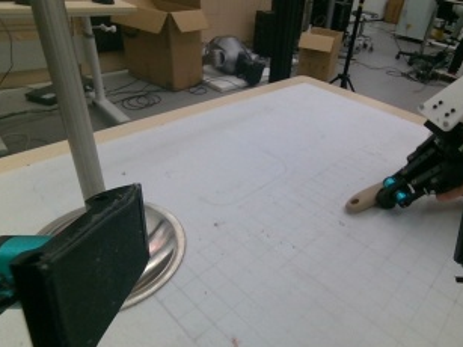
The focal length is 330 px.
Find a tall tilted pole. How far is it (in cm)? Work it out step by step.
Position in the image: (68, 97)
Endpoints: (57, 100), (83, 94)
Size in the image = √((83 - 57)² + (100 - 94)²) = 27 px
Actual size ≈ 1.8 cm
Depth = focal length × actual size / size in the image = 330 × 1.8 / 27 = 22.0 cm
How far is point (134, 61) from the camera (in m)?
2.413
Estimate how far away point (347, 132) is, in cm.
60.3
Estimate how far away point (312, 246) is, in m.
0.354
